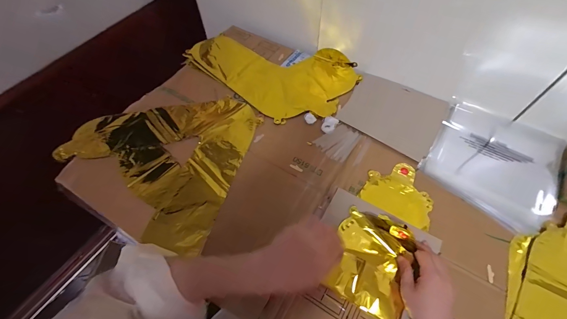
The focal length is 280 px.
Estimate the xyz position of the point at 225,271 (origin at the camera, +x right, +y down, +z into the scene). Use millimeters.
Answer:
(-78, 151, 375)

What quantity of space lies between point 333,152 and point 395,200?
0.147 metres

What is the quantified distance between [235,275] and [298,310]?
127 millimetres

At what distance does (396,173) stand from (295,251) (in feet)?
0.877

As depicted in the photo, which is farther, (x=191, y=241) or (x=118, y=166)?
(x=118, y=166)

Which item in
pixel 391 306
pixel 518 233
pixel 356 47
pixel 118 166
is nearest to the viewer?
pixel 391 306

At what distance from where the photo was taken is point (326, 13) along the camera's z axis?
24.12 inches

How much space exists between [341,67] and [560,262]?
559 millimetres

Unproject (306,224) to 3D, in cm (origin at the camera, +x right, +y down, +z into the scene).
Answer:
(3.3, 9.4, 40.4)

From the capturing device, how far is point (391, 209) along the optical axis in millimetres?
507

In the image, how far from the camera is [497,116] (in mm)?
601

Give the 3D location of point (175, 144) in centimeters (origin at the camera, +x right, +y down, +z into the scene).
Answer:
(-22.4, -3.1, 58.1)

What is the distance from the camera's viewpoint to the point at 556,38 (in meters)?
0.468

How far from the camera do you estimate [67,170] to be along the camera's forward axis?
577 mm

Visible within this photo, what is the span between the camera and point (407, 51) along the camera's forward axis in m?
0.639

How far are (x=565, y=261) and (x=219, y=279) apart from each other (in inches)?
21.86

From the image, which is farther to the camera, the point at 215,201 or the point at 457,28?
the point at 457,28

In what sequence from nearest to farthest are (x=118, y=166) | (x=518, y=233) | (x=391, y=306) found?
(x=391, y=306) < (x=518, y=233) < (x=118, y=166)

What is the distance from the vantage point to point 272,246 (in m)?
0.393

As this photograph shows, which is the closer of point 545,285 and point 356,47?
point 545,285

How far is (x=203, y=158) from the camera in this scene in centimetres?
56.8

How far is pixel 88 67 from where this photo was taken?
0.836 m

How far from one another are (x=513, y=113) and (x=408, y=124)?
7.80 inches
